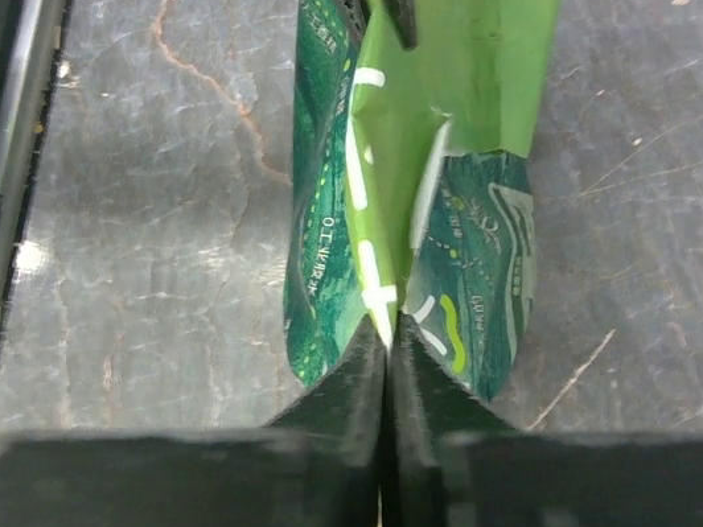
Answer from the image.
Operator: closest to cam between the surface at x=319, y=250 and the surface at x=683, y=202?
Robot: surface at x=319, y=250
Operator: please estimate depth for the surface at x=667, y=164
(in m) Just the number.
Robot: 0.300
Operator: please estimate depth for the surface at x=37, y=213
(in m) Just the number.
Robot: 0.348
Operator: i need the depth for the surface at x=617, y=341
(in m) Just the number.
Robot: 0.285
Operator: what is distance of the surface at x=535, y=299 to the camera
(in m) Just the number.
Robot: 0.295
